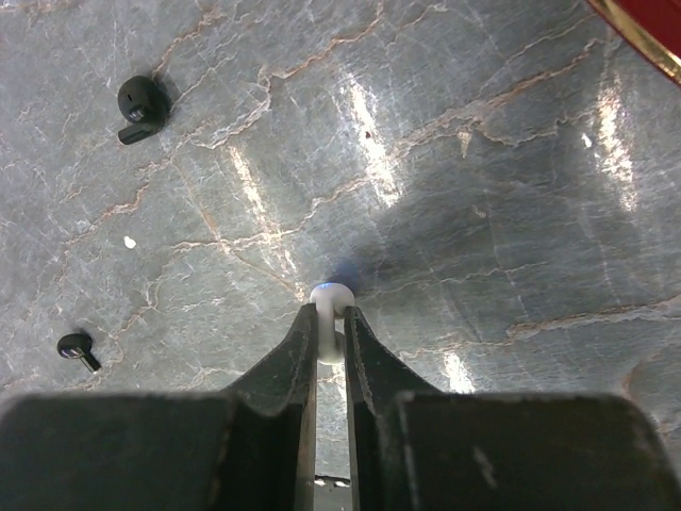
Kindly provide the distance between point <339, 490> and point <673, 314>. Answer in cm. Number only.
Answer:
17.6
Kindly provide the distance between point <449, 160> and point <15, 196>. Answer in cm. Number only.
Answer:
22.1
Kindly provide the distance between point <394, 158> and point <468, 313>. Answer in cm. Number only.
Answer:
5.8
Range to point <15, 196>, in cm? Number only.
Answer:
21.4
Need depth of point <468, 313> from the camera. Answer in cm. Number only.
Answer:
14.1
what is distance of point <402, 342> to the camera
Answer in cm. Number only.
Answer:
15.8
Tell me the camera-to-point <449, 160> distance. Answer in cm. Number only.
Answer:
12.0
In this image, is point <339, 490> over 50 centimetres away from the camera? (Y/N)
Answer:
N.
